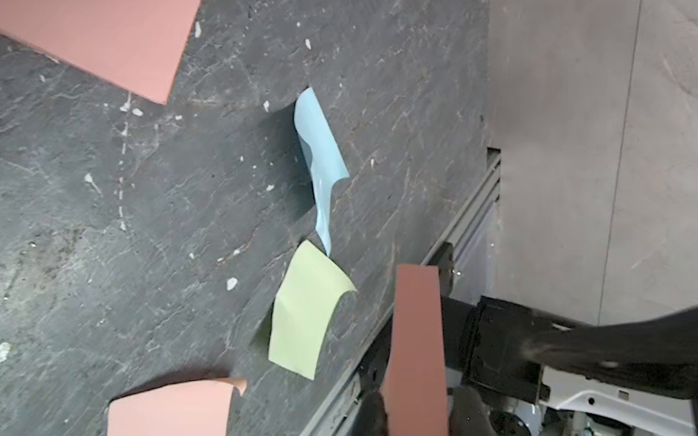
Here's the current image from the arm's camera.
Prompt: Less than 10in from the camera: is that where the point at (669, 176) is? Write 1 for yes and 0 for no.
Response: 0

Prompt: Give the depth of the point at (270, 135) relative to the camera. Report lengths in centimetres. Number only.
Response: 30.0

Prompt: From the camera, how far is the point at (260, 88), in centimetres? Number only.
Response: 28.3

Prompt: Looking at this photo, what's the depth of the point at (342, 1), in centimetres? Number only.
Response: 32.6

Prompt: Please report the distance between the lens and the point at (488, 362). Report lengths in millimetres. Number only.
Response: 452

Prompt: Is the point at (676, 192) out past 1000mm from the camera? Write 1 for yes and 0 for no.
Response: 0

